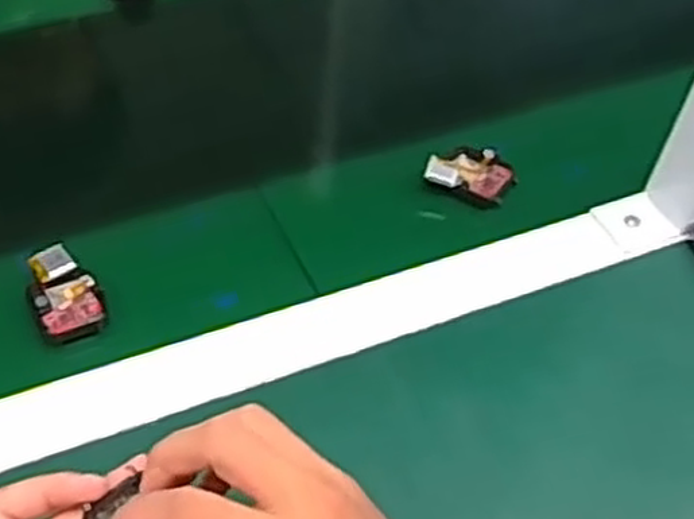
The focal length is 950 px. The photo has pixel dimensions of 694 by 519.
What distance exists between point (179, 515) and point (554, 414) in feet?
0.750

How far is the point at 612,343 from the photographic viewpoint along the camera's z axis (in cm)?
52.7

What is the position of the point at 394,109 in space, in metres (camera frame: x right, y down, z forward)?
(0.047, -0.150, 0.989)

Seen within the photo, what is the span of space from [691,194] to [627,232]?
0.135 ft

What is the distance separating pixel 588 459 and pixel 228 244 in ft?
0.737

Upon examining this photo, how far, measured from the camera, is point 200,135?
2.942ft

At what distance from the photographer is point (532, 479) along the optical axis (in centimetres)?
47.2

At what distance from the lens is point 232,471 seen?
13.67 inches

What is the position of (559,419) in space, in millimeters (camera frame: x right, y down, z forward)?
(110, 84, 491)

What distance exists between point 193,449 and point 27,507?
75 mm

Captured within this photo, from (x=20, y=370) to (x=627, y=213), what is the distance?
0.366 metres

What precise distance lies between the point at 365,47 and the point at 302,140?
0.371ft

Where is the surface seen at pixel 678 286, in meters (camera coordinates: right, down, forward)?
(0.190, 0.017, 0.557)

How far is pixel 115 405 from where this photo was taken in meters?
0.485

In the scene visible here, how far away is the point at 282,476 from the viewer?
0.348 metres

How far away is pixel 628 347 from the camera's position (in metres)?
0.526

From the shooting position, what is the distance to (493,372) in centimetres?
50.9

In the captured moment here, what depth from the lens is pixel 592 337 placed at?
1.736 feet
